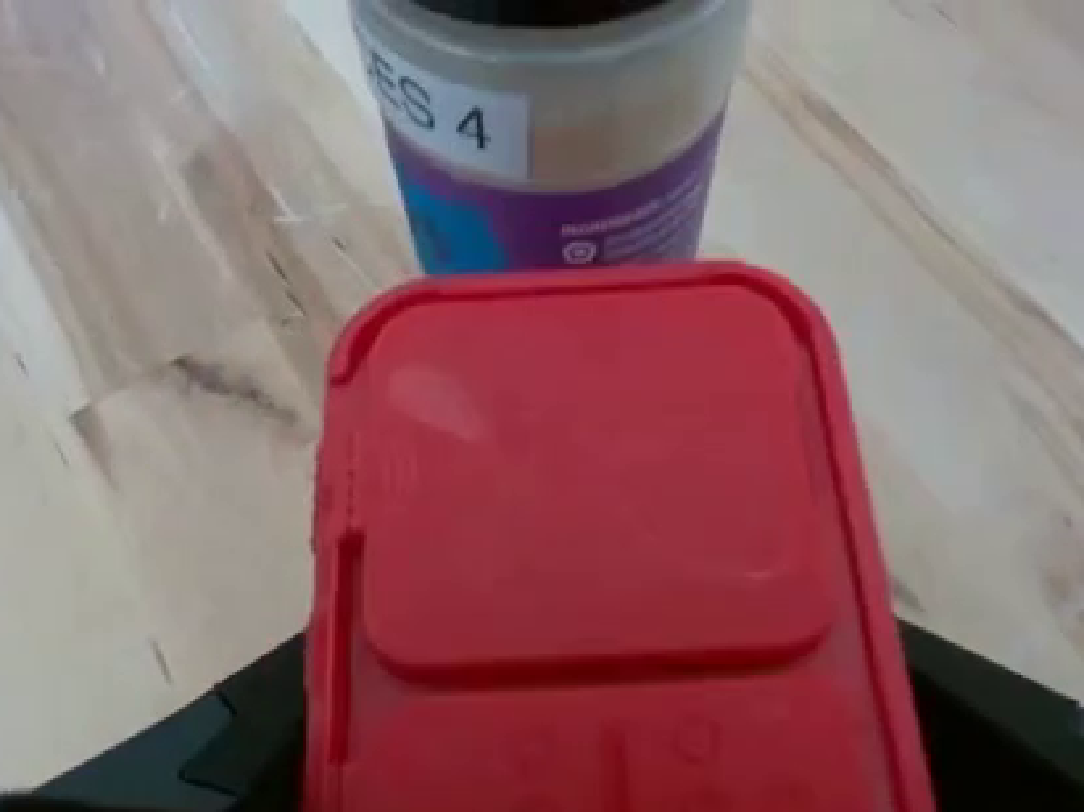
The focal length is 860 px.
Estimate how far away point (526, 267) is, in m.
0.112
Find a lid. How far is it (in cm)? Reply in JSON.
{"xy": [600, 570], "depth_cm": 7.2}
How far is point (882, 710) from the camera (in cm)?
6.9
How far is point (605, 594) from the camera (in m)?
0.071
